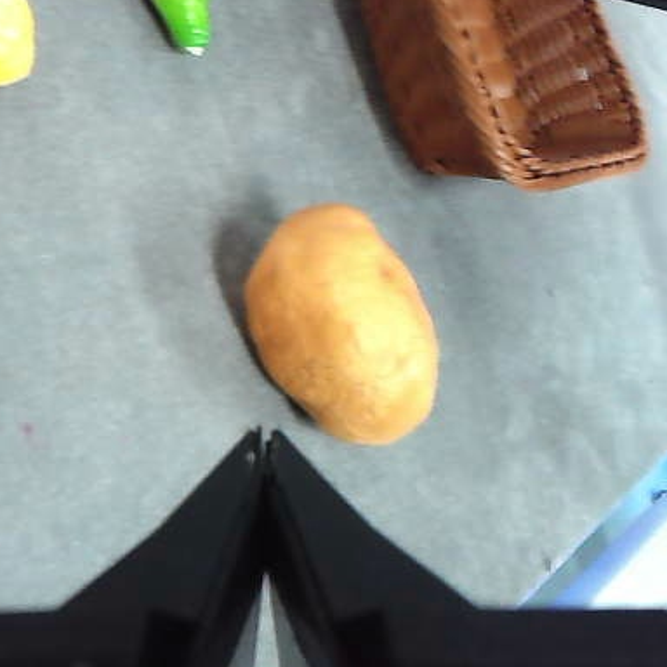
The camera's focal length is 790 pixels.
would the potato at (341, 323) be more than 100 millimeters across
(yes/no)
No.
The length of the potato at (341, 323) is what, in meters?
At full length, the potato at (341, 323) measures close to 0.091 meters.
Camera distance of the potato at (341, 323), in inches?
The camera is separated from the potato at (341, 323) by 10.5 inches.
